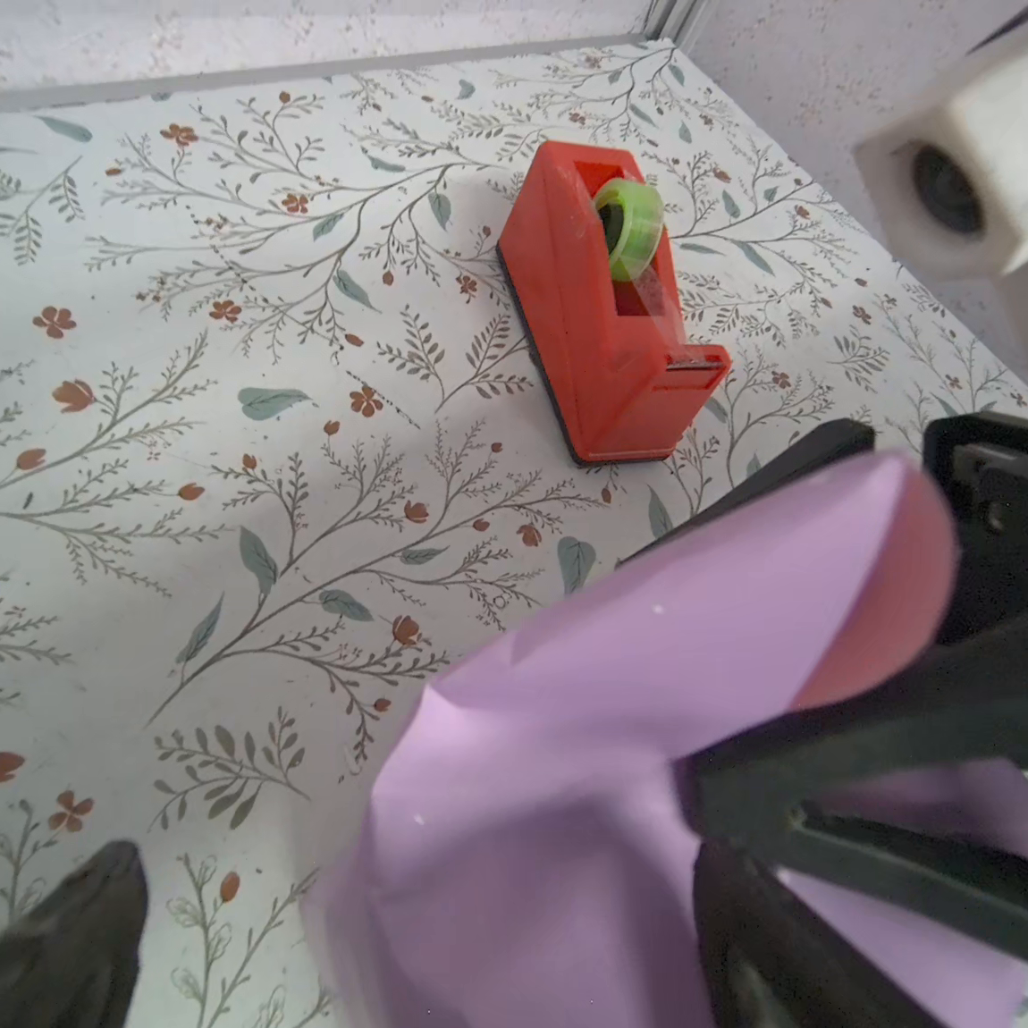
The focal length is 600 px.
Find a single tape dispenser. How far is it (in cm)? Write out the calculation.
Pixel: (614, 351)
Edge pixels: (553, 140), (669, 455)
Size in the image = sqrt((669 - 553)^2 + (455 - 140)^2) = 336 px
Real size ≈ 16.4 cm
Distance = focal length * real size / size in the image = 600 * 16.4 / 336 = 29.3 cm
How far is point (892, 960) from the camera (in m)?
0.086
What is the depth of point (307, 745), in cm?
21.4
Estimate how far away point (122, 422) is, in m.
0.250
